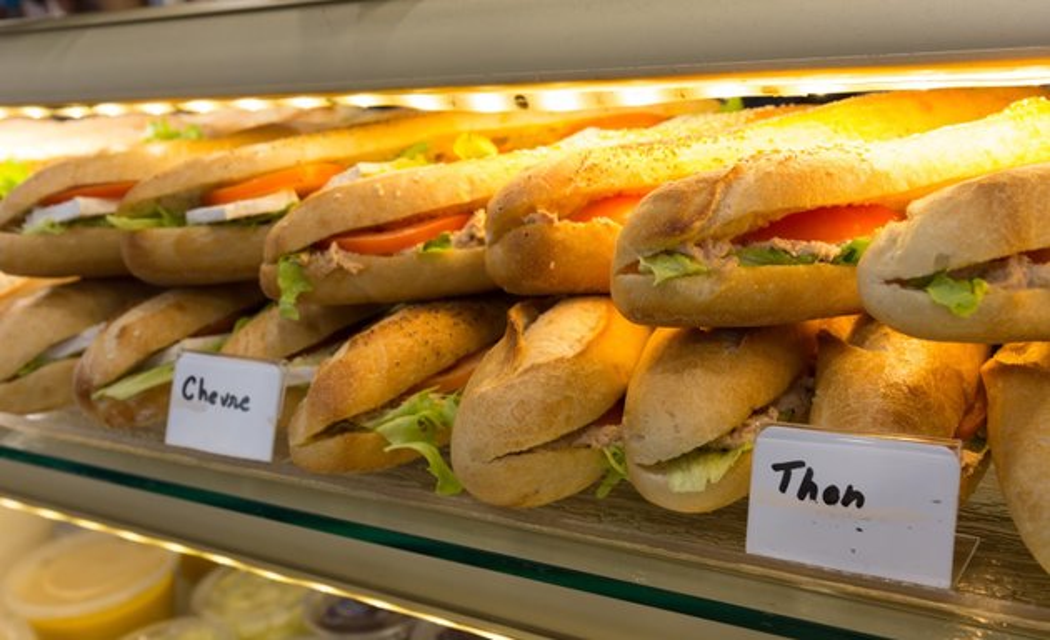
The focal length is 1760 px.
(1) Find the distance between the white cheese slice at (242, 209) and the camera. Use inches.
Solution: 35.7 in
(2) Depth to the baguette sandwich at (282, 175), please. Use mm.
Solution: 922 mm
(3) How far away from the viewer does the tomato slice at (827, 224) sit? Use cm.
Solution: 71.1 cm
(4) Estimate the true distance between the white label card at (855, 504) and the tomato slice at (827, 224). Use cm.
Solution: 12.8 cm
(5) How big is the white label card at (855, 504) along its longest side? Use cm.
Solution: 7.5 cm
